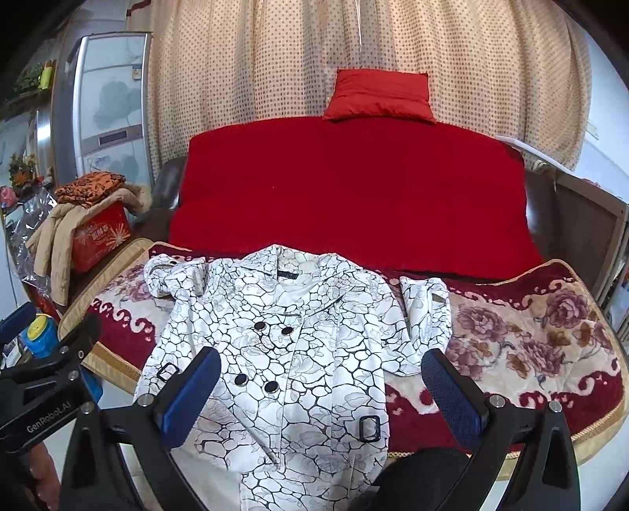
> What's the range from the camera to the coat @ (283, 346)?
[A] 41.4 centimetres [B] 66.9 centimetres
[A] 41.4 centimetres
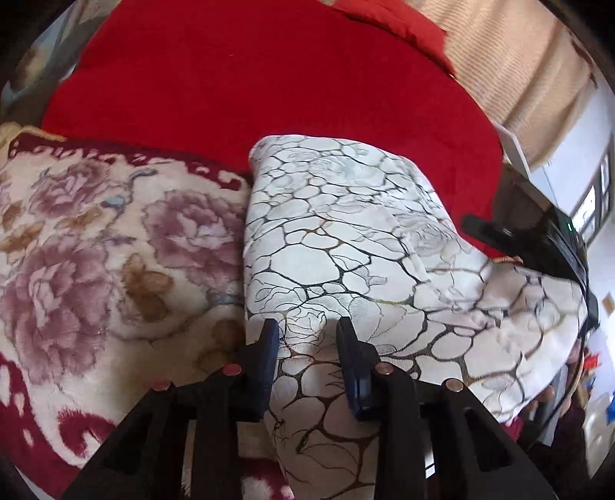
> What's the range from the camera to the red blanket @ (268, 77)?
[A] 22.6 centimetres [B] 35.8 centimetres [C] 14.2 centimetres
[B] 35.8 centimetres
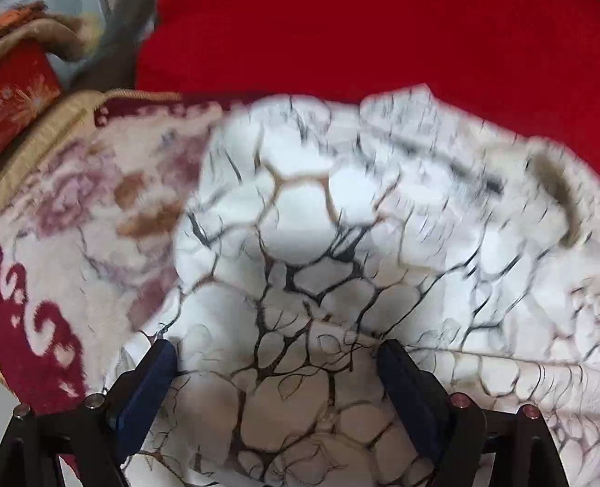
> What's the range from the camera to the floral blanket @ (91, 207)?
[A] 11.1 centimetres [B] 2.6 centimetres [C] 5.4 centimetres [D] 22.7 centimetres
[D] 22.7 centimetres
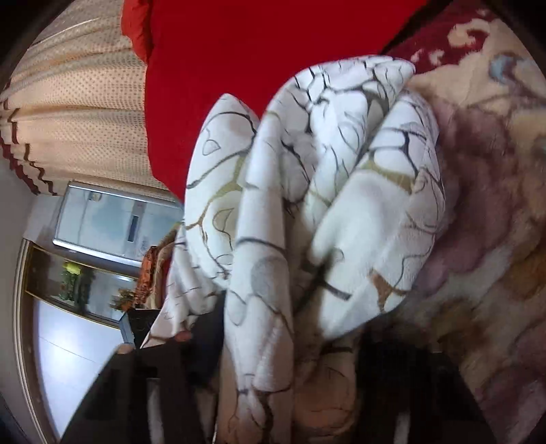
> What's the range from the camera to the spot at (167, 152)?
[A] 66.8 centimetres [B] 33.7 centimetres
[A] 66.8 centimetres
